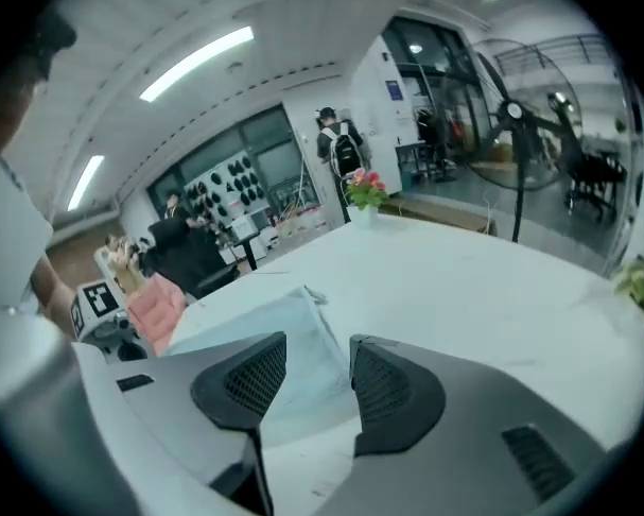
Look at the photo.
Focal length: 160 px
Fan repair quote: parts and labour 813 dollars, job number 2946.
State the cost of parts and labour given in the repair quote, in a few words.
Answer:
813 dollars
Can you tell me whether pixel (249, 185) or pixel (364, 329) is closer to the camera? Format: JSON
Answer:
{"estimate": "pixel (364, 329)"}
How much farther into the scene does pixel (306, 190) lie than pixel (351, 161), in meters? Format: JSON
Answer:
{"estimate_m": 1.40}
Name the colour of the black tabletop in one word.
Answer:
White
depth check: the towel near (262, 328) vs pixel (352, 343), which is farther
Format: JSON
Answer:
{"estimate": "towel near (262, 328)"}
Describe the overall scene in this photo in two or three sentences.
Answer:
A gripper with two dark, textured pads reaches over a white table with a light blue cloth lying on it. Behind the table is a bright indoor workspace with ceiling lights, a fan, chairs and a potted plant with flowers. Several people are around the room, including one standing with a backpack.
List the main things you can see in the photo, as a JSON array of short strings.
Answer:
["gripper", "white table", "light blue cloth", "potted flowers", "fan", "people", "backpack", "office chair", "ceiling lights", "windows"]
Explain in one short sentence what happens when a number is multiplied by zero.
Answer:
Any number multiplied by zero gives zero.
